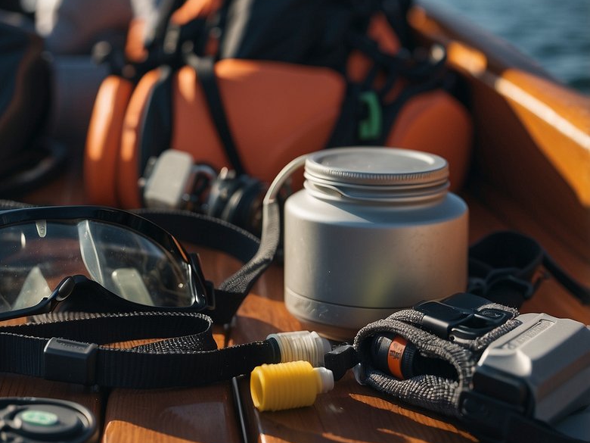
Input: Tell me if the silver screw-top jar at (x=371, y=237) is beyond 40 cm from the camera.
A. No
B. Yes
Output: B
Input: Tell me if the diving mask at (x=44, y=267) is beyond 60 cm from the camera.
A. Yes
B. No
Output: A
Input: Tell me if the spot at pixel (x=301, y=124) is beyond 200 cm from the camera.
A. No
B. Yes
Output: A
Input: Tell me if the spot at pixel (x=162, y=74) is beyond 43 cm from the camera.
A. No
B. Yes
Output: B
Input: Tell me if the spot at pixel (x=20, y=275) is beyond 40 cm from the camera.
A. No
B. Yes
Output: B
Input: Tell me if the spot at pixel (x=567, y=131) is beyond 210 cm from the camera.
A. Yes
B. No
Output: B
